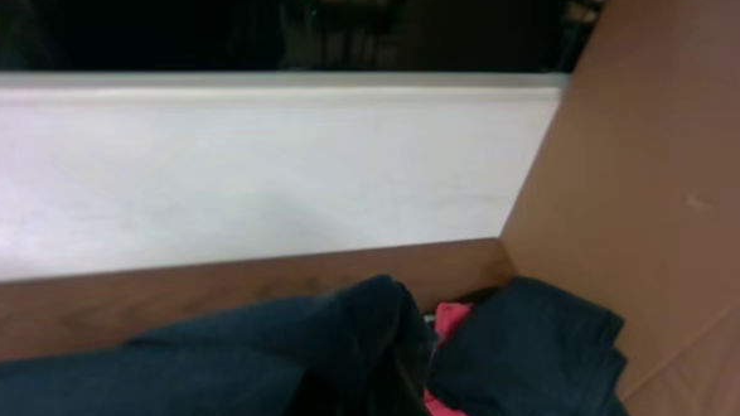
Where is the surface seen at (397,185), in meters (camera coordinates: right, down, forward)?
(0.053, -0.043, 0.805)

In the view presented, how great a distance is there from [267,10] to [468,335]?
1.897ft

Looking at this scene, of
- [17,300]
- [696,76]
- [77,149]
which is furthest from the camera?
[17,300]

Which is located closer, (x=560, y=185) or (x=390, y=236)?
(x=560, y=185)

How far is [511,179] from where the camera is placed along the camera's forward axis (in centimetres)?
87.3

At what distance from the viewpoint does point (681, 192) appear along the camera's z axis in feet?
1.817

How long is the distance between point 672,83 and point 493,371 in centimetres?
45.5

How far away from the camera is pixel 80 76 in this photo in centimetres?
57.0

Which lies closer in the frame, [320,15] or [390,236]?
[320,15]

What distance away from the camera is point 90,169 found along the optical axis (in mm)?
623

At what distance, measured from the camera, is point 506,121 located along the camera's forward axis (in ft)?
2.515

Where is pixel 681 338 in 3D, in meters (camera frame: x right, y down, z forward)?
(0.420, 0.176, 0.564)

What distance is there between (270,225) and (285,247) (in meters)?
0.073

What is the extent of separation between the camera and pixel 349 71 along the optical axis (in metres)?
0.700

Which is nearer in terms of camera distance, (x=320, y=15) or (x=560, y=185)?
(x=320, y=15)

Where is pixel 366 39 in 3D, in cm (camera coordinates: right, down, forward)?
(-0.7, -28.0, 68.1)

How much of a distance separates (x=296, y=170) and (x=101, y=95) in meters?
0.313

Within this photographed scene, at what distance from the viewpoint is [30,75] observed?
0.559 meters

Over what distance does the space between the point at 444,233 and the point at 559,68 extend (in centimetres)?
40.2

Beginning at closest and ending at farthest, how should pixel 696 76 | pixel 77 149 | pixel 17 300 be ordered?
pixel 696 76, pixel 77 149, pixel 17 300

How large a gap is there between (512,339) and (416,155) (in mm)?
354

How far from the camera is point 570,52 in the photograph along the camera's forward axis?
0.747 metres

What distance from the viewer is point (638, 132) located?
612 millimetres
